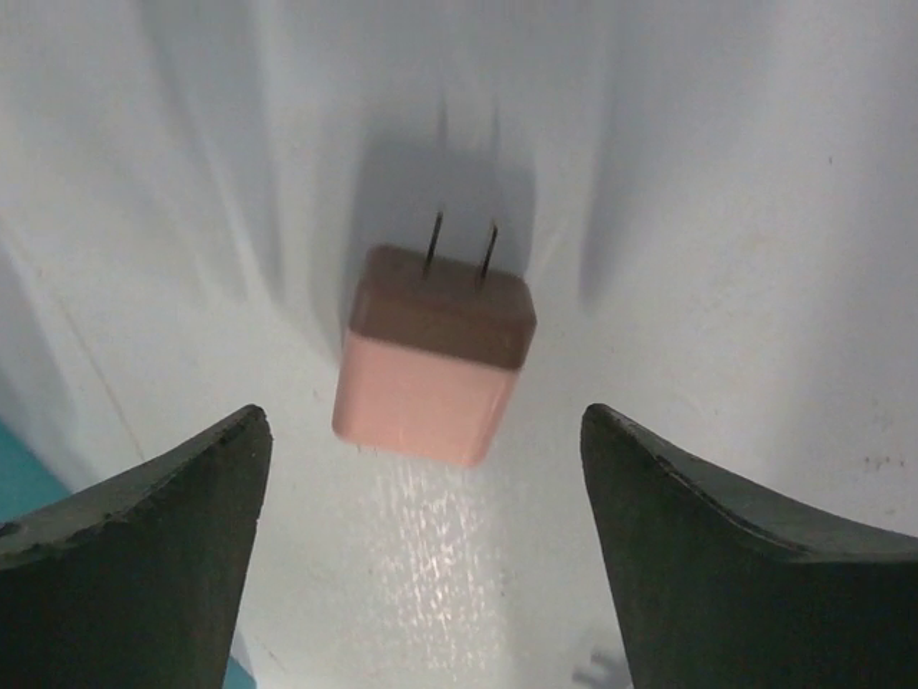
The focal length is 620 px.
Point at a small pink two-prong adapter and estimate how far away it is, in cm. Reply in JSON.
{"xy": [443, 322], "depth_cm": 13.4}
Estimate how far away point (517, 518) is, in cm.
19.6
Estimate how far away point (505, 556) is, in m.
0.204
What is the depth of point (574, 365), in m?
0.168
